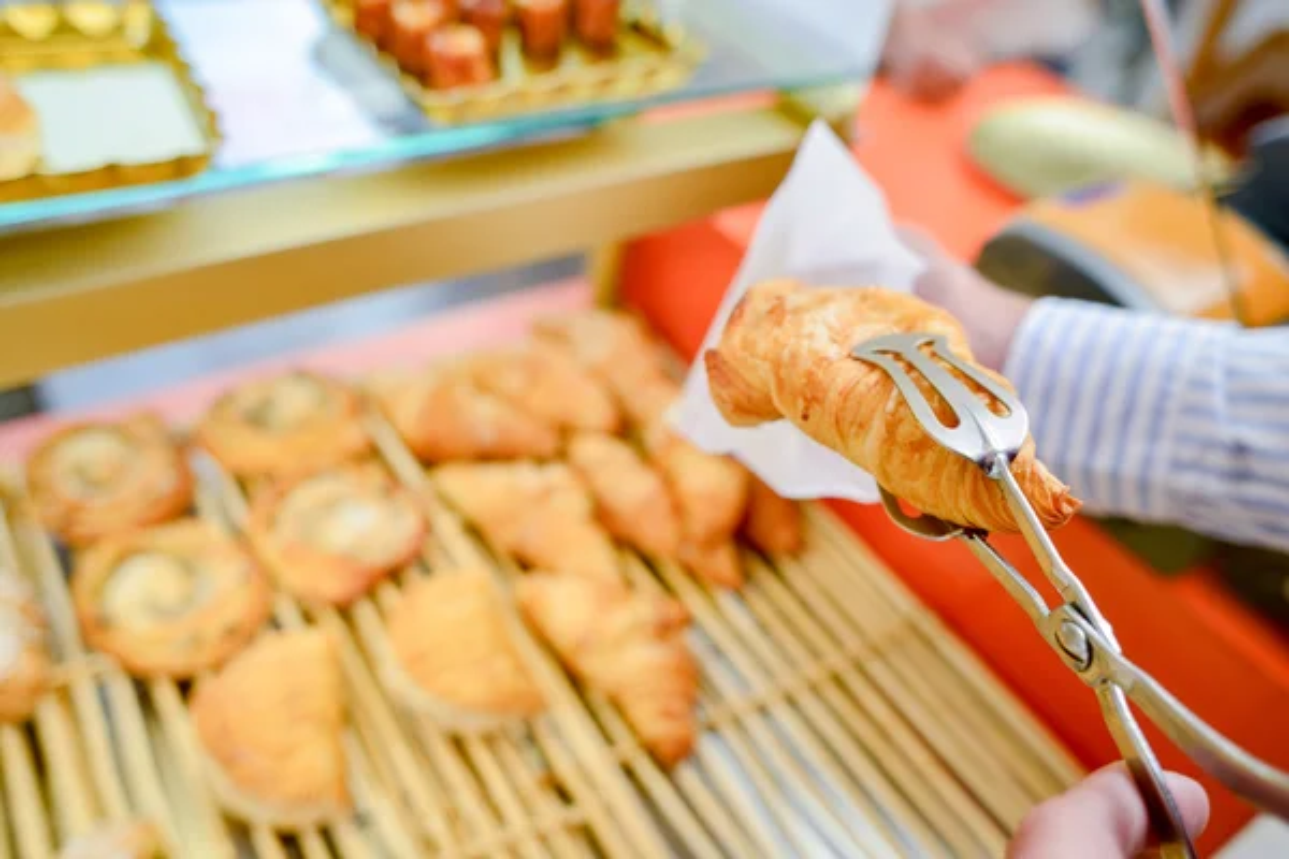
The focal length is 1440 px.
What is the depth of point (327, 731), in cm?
75.3
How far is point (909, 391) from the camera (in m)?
0.473
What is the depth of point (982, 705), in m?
0.831
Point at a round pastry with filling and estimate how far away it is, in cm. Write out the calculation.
Position in the image: (170, 598)
Edges: (71, 598), (269, 595)
Size in pixels = √((269 − 71)² + (598 − 595)²) = 198 px
Actual size ≈ 10.9 cm
Distance from the camera = focal length × actual size ÷ size in pixels = 1440 × 10.9 ÷ 198 = 79.3 cm
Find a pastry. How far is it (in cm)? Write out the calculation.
Position in the image: (864, 400)
Edges: (735, 310), (1058, 525)
Size in pixels = √((1058 − 735)² + (525 − 310)²) = 388 px
Actual size ≈ 13.8 cm
Distance from the camera = focal length × actual size ÷ size in pixels = 1440 × 13.8 ÷ 388 = 51.2 cm
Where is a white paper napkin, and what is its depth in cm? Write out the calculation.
Position in the image: (810, 252)
Edges: (763, 479), (841, 144)
Size in pixels = √((841 − 763)² + (479 − 144)²) = 344 px
Actual size ≈ 14.5 cm
Distance from the camera = focal length × actual size ÷ size in pixels = 1440 × 14.5 ÷ 344 = 60.7 cm
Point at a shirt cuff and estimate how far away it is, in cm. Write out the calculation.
Position in the image: (1107, 398)
Edges: (1081, 301), (1137, 518)
Size in pixels = √((1137 − 1081)² + (518 − 301)²) = 224 px
Actual size ≈ 10.6 cm
Distance from the camera = focal length × actual size ÷ size in pixels = 1440 × 10.6 ÷ 224 = 68.1 cm
